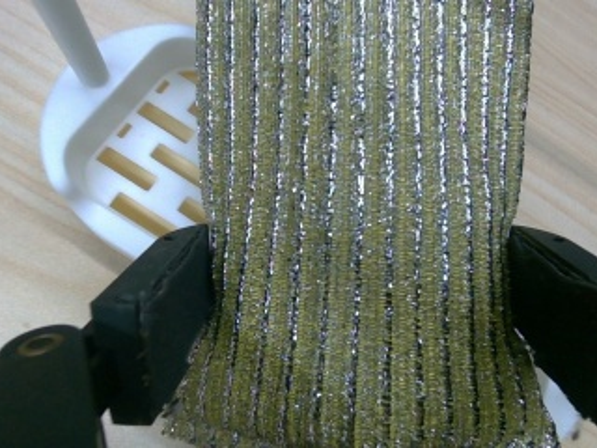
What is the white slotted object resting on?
It is resting on a light wood-grain surface.
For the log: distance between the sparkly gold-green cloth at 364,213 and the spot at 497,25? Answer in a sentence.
From the sparkly gold-green cloth at 364,213 to the spot at 497,25 it is 5 centimeters.
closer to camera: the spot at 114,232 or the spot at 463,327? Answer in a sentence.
Of the spot at 114,232 and the spot at 463,327, the camera is closer to the spot at 463,327.
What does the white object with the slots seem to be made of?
It seems to be made of plastic.
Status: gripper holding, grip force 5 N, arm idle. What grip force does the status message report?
5 N
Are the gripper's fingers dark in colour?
Yes, they are black.
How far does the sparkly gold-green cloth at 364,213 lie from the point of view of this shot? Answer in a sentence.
The distance between the camera and the sparkly gold-green cloth at 364,213 comes out to 8 centimeters.
